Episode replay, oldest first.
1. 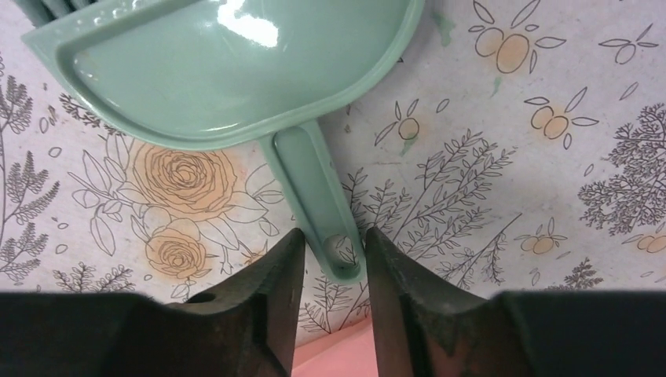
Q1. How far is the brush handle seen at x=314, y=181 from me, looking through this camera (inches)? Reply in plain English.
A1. The camera is 5.2 inches from the brush handle seen at x=314, y=181.

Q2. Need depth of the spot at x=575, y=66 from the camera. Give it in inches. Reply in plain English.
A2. Close to 4.8 inches.

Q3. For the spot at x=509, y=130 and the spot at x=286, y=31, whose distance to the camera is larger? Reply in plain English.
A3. The spot at x=509, y=130 is further away.

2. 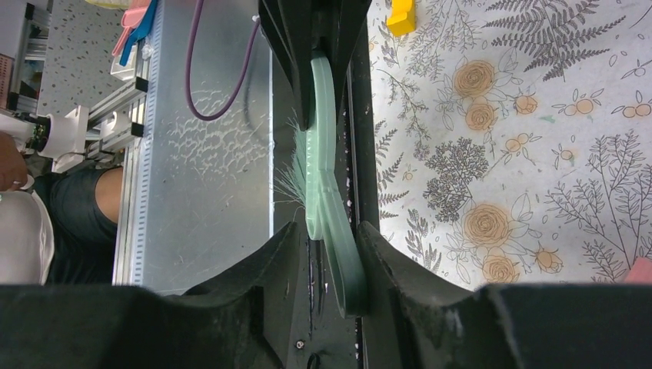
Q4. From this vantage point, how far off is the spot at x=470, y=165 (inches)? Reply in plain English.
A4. It's 12.7 inches away.

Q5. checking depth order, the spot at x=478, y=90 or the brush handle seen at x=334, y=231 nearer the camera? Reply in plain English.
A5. The brush handle seen at x=334, y=231 is nearer the lens.

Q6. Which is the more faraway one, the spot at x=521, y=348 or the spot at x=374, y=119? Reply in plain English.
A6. It would be the spot at x=374, y=119.

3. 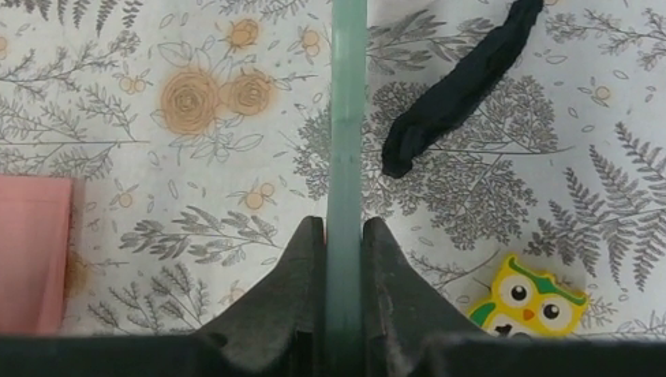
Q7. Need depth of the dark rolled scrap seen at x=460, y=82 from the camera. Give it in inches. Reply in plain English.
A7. I'd say 12.9 inches.

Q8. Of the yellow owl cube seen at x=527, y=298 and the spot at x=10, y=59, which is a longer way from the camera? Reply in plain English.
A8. The spot at x=10, y=59, by depth.

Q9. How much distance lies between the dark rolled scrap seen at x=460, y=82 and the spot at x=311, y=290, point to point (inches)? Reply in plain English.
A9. Around 10.0 inches, point to point.

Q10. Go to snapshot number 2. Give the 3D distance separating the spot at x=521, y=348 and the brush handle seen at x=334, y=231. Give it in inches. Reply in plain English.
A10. About 4.7 inches apart.

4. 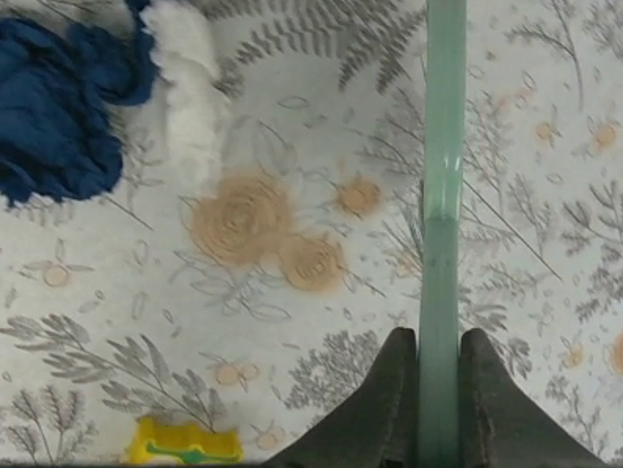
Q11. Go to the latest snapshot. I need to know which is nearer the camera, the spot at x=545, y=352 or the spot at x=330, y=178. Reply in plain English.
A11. The spot at x=330, y=178 sits closer.

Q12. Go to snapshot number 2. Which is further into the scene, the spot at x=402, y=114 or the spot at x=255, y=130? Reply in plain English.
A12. The spot at x=255, y=130 is the more distant one.

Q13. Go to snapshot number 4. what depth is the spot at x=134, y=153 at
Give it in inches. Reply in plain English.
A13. Approximately 11.5 inches.

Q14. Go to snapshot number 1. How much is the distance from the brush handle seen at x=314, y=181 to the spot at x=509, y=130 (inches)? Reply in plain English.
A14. About 3.1 inches.

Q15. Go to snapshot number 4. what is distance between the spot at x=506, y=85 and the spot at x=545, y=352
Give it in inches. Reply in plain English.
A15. About 6.7 inches, straight-line.

